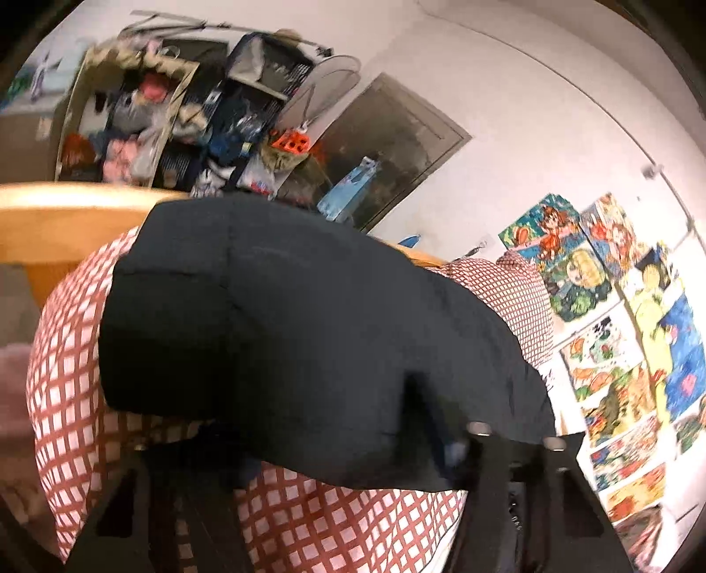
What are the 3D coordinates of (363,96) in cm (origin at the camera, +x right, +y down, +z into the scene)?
(9.3, -131.1, 136.9)

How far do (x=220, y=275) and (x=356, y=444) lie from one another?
7.7cm

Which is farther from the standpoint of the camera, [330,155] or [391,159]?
[330,155]

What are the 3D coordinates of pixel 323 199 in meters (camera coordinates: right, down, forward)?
(-0.157, -0.622, 1.557)

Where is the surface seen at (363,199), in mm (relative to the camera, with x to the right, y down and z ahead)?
(79, -558, 1415)

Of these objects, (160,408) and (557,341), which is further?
(557,341)

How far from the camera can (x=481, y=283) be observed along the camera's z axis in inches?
14.70

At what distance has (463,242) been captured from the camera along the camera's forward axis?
1.093 meters

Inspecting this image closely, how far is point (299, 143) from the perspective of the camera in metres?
1.443

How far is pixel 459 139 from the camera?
1.043 m

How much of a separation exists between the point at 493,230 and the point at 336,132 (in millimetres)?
1177

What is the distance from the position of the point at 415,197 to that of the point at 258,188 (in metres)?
0.913

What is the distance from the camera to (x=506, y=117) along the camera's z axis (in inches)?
34.96

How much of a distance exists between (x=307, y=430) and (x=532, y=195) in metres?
1.206

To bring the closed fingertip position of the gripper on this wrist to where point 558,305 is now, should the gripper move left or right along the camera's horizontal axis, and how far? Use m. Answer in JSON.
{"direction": "right", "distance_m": 0.814}

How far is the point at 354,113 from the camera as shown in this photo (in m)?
1.422

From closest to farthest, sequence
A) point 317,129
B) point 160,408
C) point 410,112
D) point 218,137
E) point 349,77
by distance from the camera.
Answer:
point 160,408, point 218,137, point 410,112, point 349,77, point 317,129

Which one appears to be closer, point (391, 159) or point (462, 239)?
point (462, 239)

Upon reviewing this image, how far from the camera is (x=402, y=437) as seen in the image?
9.5 cm

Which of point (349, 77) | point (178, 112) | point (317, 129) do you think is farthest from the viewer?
point (317, 129)

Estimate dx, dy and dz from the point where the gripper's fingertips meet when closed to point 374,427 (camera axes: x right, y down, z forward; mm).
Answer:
(10, 11, -39)

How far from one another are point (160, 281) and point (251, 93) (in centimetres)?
136.2

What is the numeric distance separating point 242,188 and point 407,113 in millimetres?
1022

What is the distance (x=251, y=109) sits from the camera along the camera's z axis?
1015 millimetres

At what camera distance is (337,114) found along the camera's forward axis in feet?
4.952

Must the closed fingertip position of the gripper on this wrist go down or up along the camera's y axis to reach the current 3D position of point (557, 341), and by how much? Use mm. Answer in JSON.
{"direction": "down", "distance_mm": 121}

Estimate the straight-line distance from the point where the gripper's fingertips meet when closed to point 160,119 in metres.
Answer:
1.025
